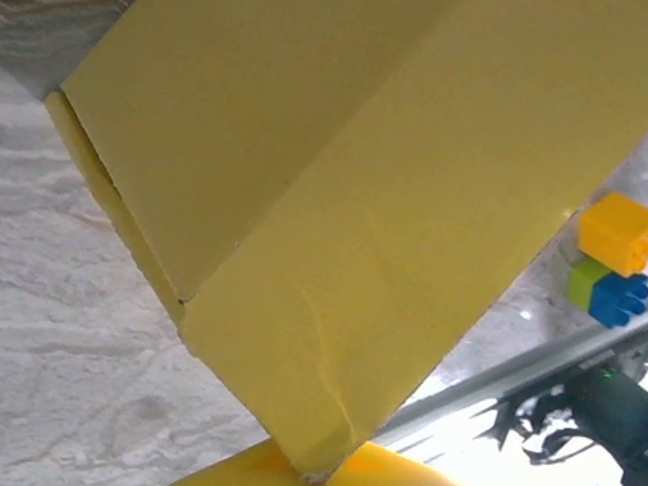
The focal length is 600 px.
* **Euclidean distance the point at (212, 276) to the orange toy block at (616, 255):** 37 cm
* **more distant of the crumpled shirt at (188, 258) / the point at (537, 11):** Crumpled shirt not visible
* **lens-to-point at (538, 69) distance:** 8 cm
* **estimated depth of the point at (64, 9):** 17 cm
